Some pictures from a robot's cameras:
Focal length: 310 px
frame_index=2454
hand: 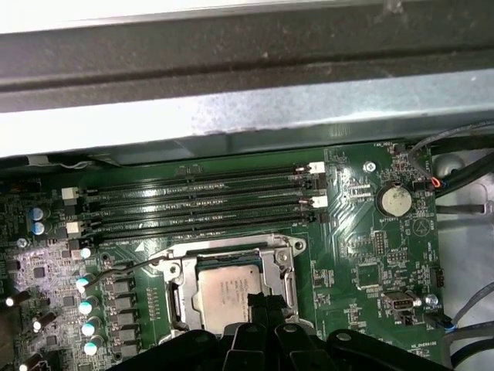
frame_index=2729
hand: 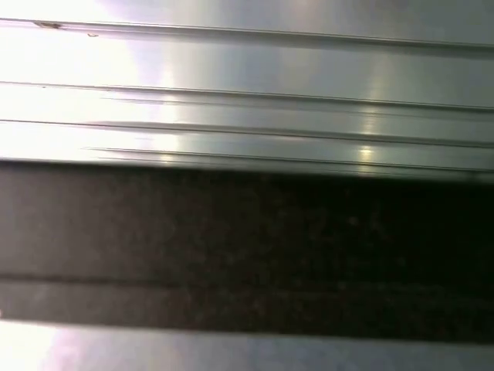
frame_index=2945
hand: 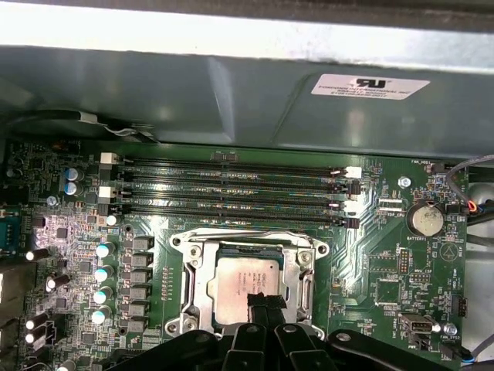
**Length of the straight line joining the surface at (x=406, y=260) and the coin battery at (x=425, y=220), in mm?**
29 mm

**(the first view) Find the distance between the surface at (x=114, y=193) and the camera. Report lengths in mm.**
194 mm

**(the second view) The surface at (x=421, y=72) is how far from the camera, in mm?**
191 mm

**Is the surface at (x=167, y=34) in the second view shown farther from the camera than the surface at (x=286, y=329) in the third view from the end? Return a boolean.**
true

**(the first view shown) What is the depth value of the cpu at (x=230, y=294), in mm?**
192 mm

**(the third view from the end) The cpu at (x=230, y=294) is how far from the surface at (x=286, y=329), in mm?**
85 mm

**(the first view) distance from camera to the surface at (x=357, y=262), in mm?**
204 mm

